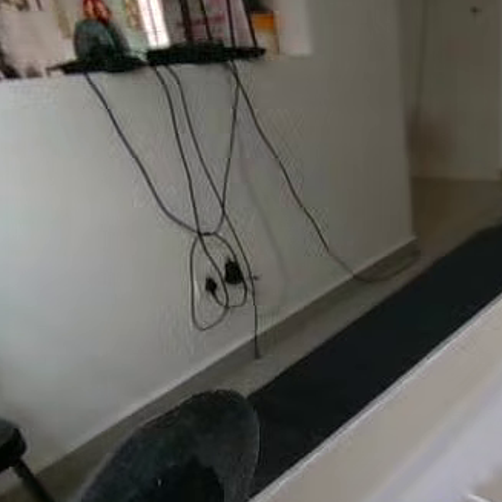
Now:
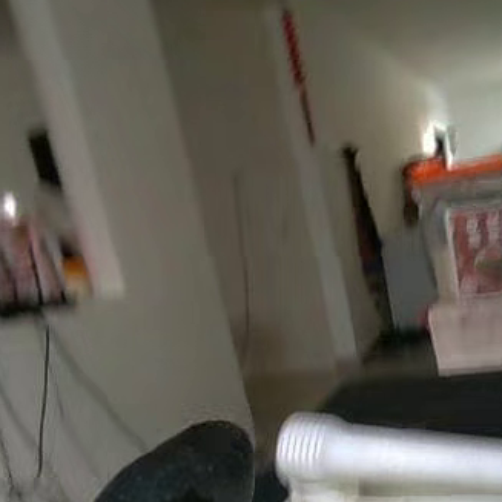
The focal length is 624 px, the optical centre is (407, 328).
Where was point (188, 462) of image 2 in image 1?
on the gripper
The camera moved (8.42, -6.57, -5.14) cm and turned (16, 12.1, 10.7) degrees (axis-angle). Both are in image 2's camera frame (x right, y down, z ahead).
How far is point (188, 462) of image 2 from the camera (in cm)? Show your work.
In image 1: it moves with the camera, so can't triangulate
Depth by eye ≈ 7.7 cm
